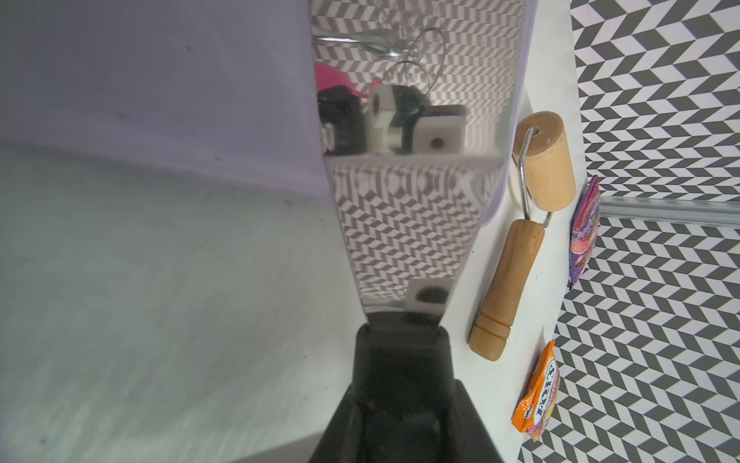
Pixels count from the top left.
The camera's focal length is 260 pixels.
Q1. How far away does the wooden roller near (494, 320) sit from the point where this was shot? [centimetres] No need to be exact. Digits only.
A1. 23

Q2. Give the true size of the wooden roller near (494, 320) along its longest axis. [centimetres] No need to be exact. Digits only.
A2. 12

